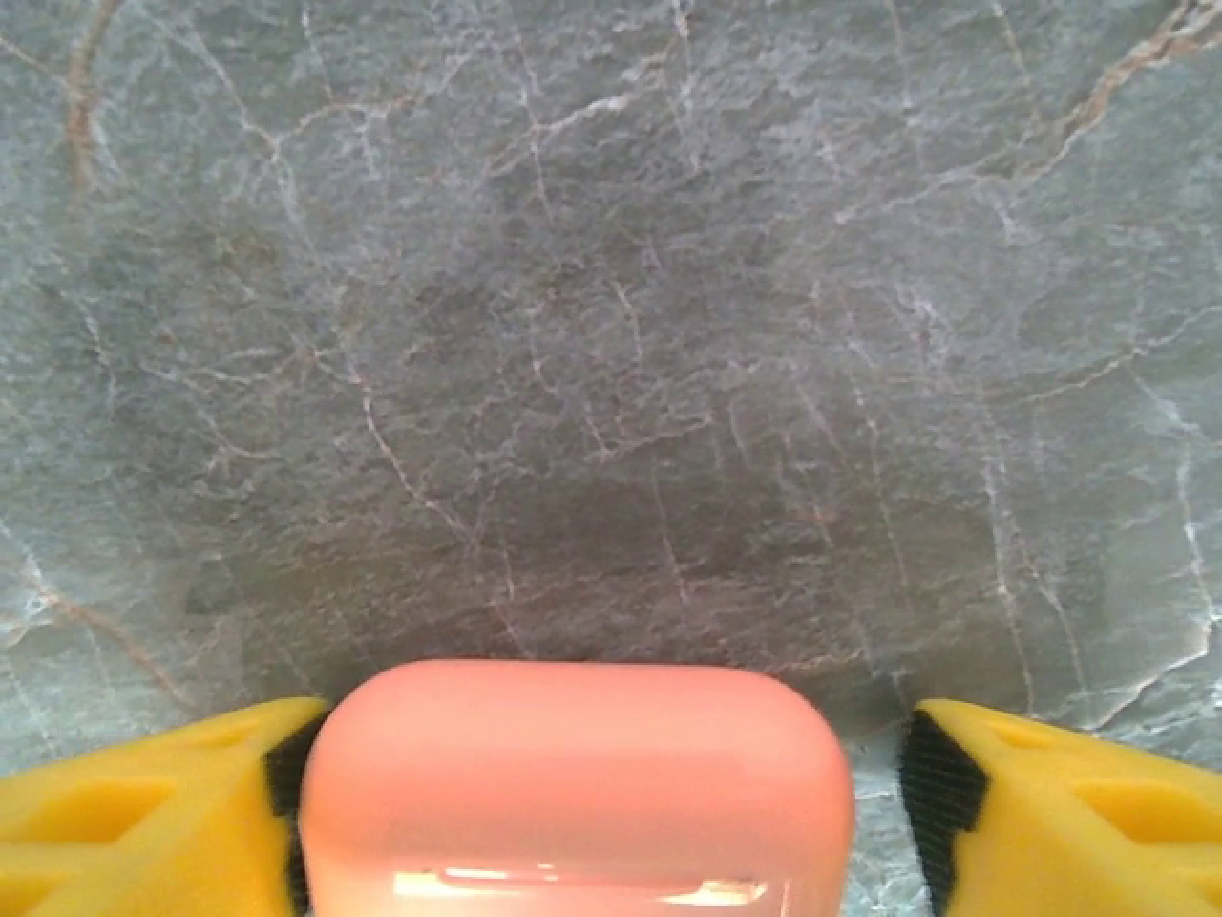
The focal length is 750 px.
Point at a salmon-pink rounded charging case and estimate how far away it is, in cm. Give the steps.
Location: (472, 788)
Opposite edges: (304, 789), (850, 789)
Span in the image = 850 - 304 = 546 px
Actual span ≈ 5.4 cm
Distance = focal length * actual span / span in the image = 750 * 5.4 / 546 = 7.4 cm
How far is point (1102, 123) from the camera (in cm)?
7.4
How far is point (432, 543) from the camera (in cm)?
8.7
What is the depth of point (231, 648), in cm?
9.1
